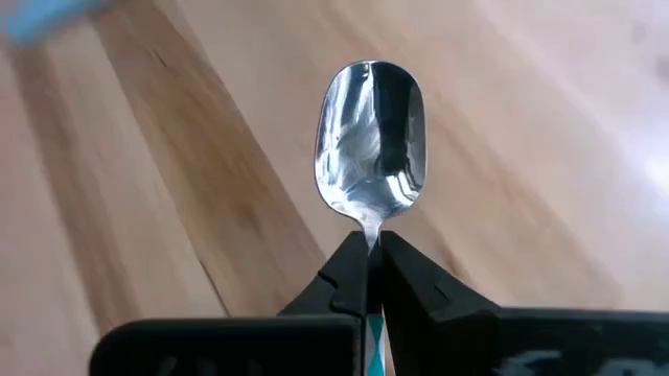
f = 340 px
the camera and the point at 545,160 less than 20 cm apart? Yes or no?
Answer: Yes.
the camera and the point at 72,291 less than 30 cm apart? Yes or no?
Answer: Yes.
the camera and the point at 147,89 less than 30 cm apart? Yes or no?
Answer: Yes.
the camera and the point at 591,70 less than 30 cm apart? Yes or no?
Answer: Yes.
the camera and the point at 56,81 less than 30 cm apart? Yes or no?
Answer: Yes.
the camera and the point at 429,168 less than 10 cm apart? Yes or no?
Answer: No.
